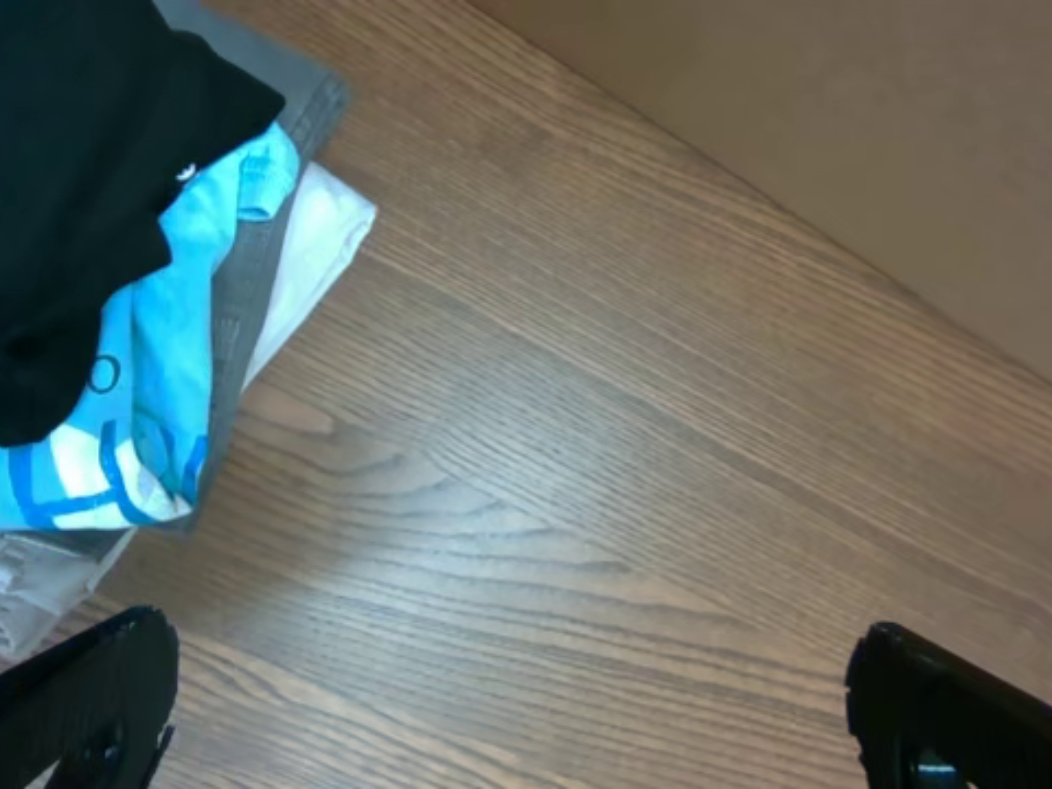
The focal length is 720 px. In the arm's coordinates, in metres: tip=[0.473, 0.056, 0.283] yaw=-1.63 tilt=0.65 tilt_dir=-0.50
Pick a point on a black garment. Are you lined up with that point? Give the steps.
Black garment: at (16, 117)
Going straight down, the gripper lands at: (339, 525)
Offset right in the image ≈ -0.115 m
Offset up in the image ≈ 0.133 m
Image right, in the arm's axes = (cos(yaw), sin(yaw)) = (cos(-1.63), sin(-1.63)) = (-0.059, -0.998)
Image up, in the arm's axes = (-sin(yaw), cos(yaw)) = (0.998, -0.059)
Move = offset right * image right + offset up * image up = -0.115 * (-0.059, -0.998) + 0.133 * (0.998, -0.059) = (0.140, 0.107) m
Goal = tip + move = (0.473, 0.056) + (0.140, 0.107) = (0.613, 0.163) m
Distance to move = sqrt(0.140^2 + 0.107^2) = 0.176 m
Lined up (within 0.02 m)? 0.176 >= 0.02, so no
